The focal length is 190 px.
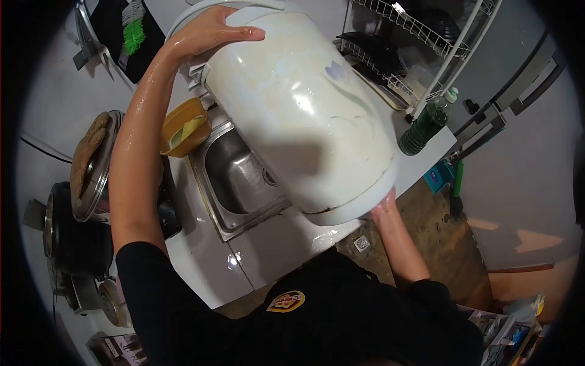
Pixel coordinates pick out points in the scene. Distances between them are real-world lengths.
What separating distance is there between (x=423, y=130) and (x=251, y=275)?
1.898 ft

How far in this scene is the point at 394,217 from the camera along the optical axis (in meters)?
0.333

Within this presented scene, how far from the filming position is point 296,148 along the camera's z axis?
0.236 m

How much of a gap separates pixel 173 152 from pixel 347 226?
0.533m

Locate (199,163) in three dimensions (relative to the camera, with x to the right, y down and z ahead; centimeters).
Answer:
(-31.9, -5.0, 52.8)

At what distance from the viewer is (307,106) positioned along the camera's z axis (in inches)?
8.44

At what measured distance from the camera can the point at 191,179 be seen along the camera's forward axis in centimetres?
50.1

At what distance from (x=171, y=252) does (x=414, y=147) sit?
0.773 metres

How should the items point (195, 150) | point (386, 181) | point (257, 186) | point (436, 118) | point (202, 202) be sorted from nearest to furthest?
point (386, 181) → point (436, 118) → point (202, 202) → point (195, 150) → point (257, 186)

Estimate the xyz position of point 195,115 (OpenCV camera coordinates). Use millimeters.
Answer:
(-360, -218, 545)

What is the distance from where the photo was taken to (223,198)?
59.7 cm

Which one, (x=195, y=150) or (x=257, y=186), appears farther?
(x=257, y=186)

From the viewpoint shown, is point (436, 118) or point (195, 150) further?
point (195, 150)

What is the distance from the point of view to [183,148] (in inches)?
18.66

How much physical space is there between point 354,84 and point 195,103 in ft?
1.623

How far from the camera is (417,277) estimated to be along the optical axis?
28.6cm

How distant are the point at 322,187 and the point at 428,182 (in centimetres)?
154.1

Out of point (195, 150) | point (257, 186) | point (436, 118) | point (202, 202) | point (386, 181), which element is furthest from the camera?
point (257, 186)

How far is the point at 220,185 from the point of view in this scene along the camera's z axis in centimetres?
61.3

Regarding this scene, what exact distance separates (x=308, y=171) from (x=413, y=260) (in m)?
0.276

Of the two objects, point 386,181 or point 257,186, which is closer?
point 386,181

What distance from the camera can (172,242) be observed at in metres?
0.426

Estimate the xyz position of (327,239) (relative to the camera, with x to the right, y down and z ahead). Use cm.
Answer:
(6.6, 15.0, 44.8)
